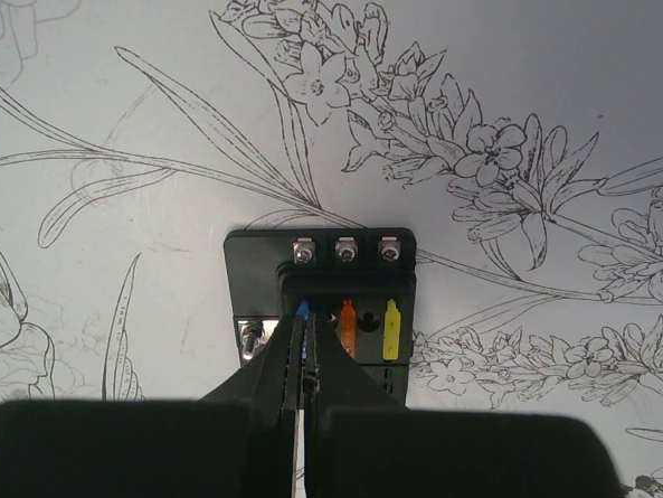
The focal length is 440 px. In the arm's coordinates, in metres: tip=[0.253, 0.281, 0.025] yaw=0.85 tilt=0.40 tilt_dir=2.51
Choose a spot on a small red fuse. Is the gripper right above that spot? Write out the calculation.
Small red fuse: at (348, 319)
Where the gripper would land: (294, 302)
Error right in the picture ≈ 0.019 m
Error up in the picture ≈ -0.005 m
Picture right, in the arm's axes = (cos(yaw), sin(yaw)) = (cos(0.85), sin(0.85)) = (0.660, 0.751)
Picture up, in the arm's axes = (-sin(yaw), cos(yaw)) = (-0.751, 0.660)
Move = error right * picture right + error up * picture up = 0.019 * (0.660, 0.751) + (-0.005) * (-0.751, 0.660) = (0.016, 0.011) m
New position = tip + move = (0.253, 0.281) + (0.016, 0.011) = (0.269, 0.292) m
Length of the move = sqrt(0.016^2 + 0.011^2) = 0.019 m
Lined up (within 0.02 m)? 0.019 < 0.02, so yes
